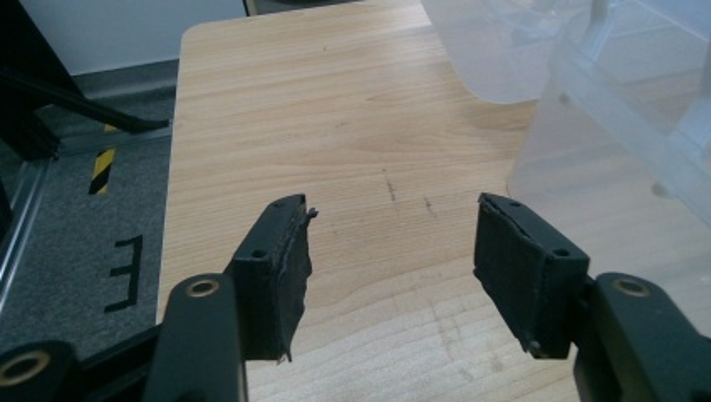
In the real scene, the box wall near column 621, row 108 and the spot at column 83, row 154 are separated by 53.4 in, point to point.
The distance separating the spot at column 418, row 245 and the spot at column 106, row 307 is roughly 33.9 in.
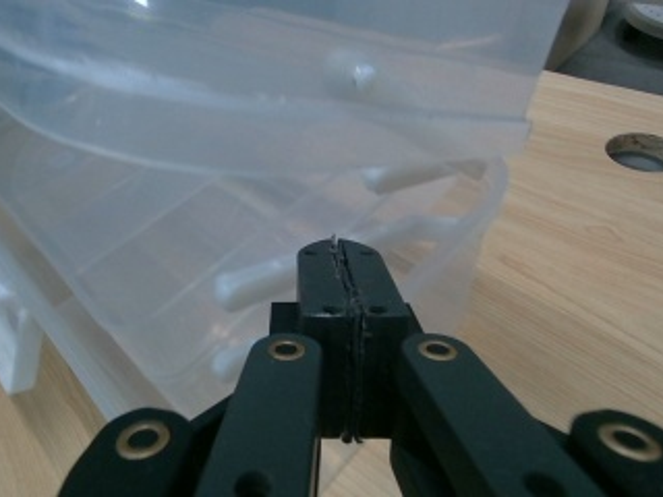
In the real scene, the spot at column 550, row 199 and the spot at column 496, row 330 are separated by 4.8 in, point to point.
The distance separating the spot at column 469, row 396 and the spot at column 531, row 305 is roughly 9.0 in.
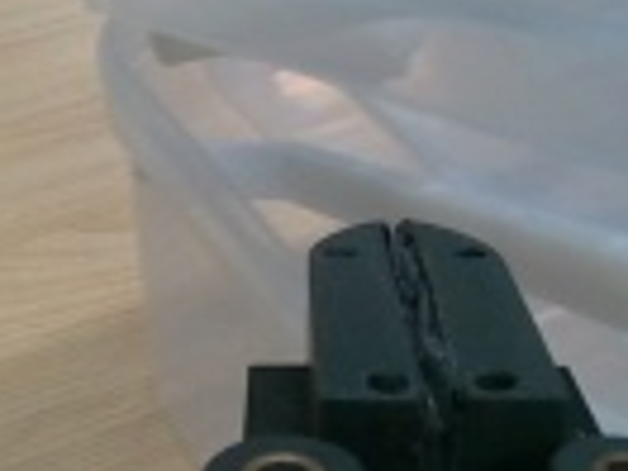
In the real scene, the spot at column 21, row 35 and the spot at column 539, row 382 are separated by 13.2 in, point to point.
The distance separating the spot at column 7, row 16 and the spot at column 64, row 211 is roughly 4.4 in.
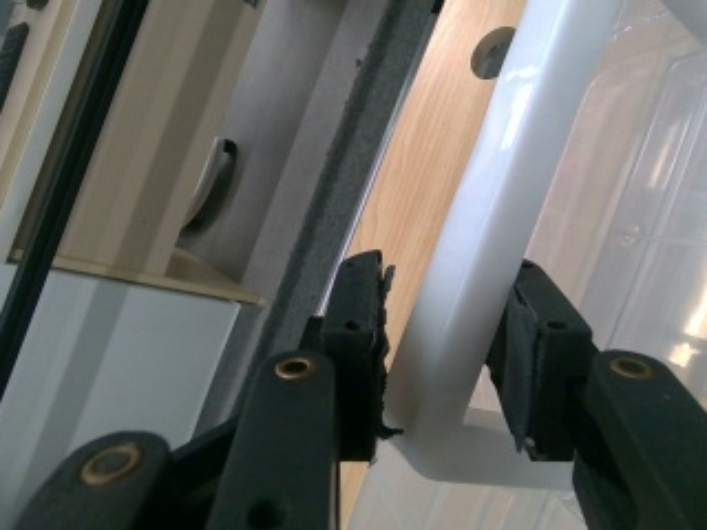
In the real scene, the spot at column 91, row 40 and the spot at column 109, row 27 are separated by 11.0 in, point to point.
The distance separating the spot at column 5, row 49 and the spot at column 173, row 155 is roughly 19.9 in.
